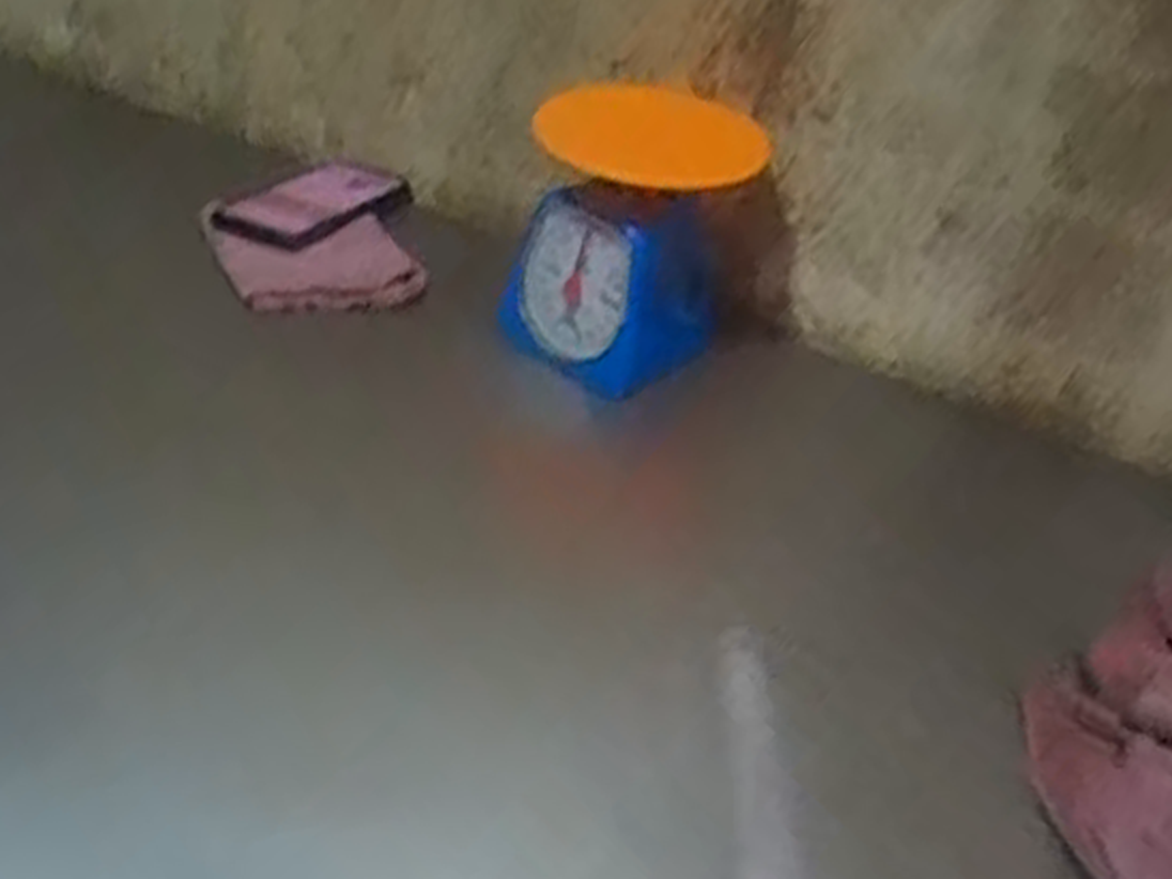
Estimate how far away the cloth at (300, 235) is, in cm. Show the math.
Edges: (219, 267), (424, 267)
True span: about 15.8 cm
Apparent span = 424 - 219 = 205 px
Focal length: about 1470 px
Depth = focal length * true span / apparent span = 1470 * 15.8 / 205 = 113.3 cm
